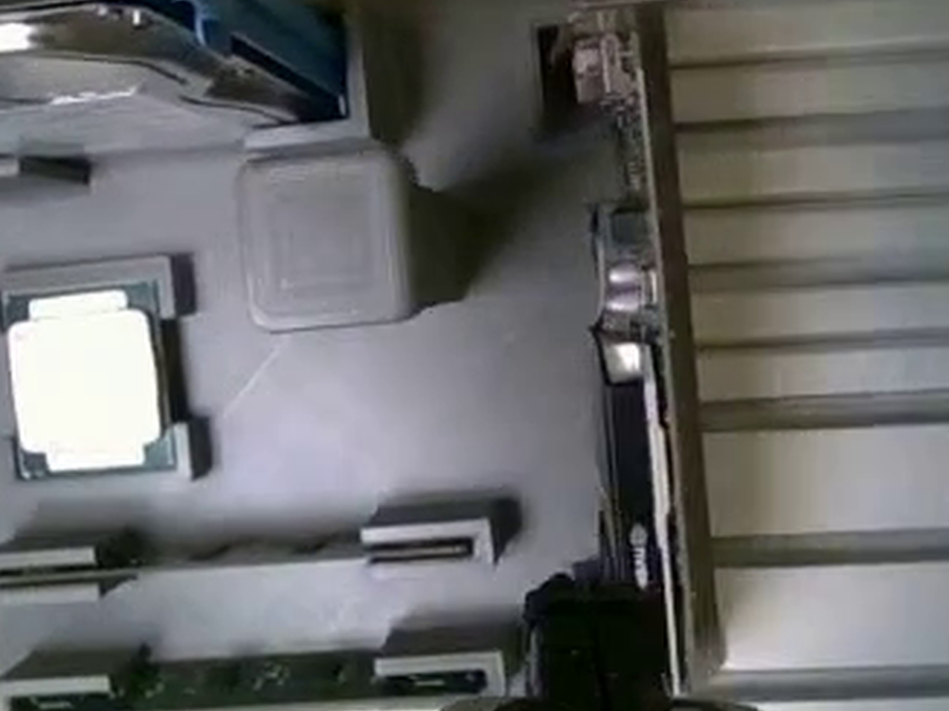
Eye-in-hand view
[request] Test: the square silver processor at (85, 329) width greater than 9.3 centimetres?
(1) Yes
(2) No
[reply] 2
